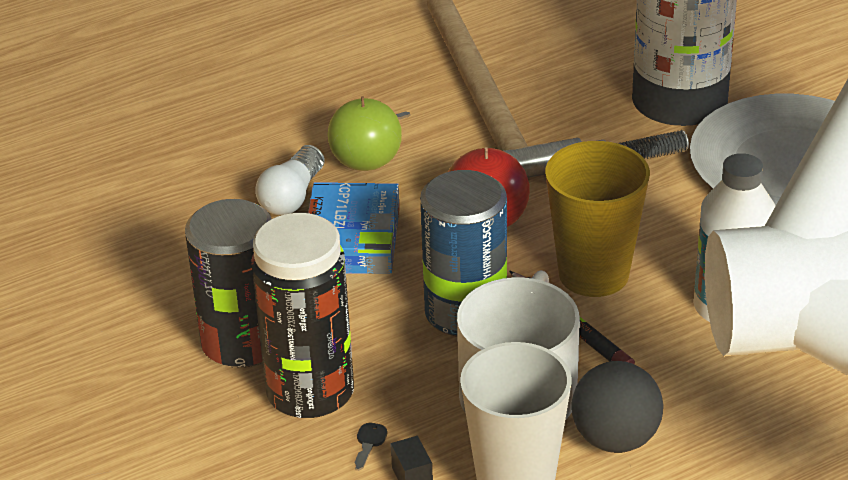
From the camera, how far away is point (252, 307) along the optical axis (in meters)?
1.412

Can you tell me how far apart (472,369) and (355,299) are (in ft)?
0.797

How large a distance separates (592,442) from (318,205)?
1.152ft

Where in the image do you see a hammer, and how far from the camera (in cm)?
(489, 92), 169.2 cm

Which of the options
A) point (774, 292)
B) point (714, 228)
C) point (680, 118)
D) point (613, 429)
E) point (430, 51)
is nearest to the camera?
point (774, 292)

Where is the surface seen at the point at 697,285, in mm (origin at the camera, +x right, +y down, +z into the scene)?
(217, 36, 1474)

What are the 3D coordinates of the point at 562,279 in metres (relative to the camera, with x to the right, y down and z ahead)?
(0.113, 0.032, 1.515)

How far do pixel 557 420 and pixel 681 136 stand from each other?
449 millimetres

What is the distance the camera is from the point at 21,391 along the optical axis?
1439mm

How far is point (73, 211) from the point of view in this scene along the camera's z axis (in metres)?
1.614

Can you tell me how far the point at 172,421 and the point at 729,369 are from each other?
42.8 centimetres

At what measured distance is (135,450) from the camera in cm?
138.5

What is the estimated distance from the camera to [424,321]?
4.883 ft

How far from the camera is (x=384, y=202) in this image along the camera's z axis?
1.566 m

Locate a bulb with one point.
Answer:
(288, 181)

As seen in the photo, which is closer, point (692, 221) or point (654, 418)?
point (654, 418)

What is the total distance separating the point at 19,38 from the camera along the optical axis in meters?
1.834

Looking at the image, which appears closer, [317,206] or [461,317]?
[461,317]

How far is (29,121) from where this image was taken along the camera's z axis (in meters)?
1.722
